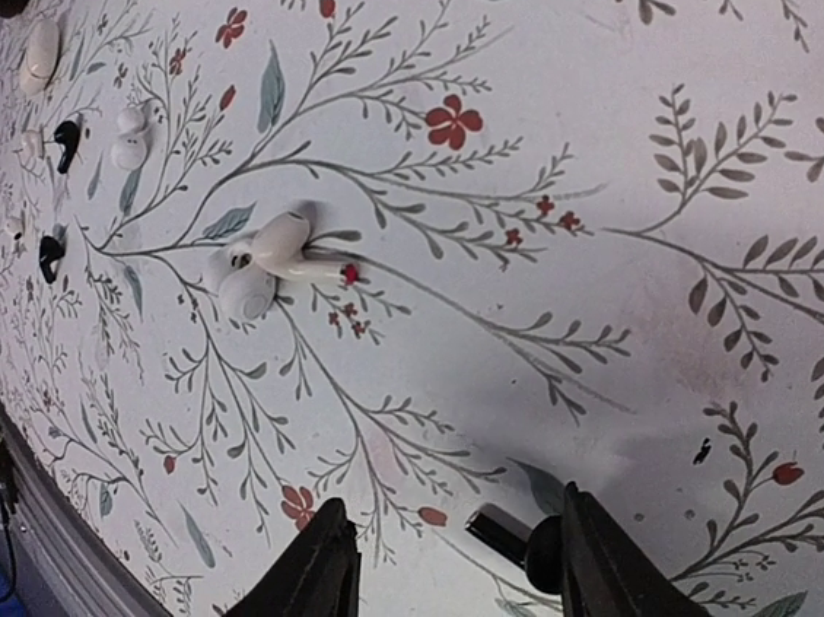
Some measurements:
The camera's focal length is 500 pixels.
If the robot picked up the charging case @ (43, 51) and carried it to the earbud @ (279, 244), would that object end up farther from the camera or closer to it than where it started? Closer.
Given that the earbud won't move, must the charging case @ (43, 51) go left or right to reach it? Right.
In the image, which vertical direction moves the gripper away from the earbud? Down.
